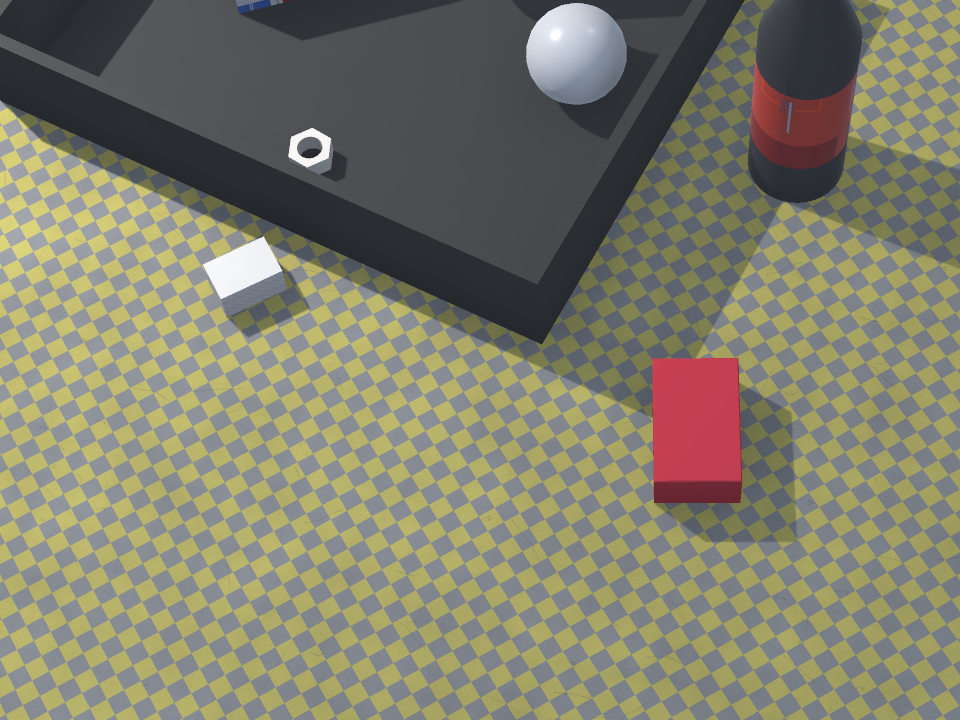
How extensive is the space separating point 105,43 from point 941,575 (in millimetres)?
642

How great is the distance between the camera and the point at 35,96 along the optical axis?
1493mm

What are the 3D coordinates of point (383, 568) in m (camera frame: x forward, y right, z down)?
(1.360, -0.056, 0.121)

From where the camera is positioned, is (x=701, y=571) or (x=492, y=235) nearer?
(x=701, y=571)

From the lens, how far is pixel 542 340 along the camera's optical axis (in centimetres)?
141.9

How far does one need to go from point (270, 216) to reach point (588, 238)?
20.3cm

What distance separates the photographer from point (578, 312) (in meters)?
1.430

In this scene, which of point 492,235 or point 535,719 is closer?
point 535,719

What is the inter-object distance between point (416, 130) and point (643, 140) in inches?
5.97

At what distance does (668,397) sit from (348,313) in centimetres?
21.1

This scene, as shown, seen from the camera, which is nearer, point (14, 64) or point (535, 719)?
point (535, 719)

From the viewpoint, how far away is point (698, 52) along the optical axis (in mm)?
1475

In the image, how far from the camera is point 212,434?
1.407 meters

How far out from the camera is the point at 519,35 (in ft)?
4.998

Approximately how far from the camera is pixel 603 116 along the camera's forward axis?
149.1 centimetres

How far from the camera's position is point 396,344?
1427 mm

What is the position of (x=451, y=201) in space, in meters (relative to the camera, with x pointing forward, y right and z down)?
(1.468, -0.018, -0.100)
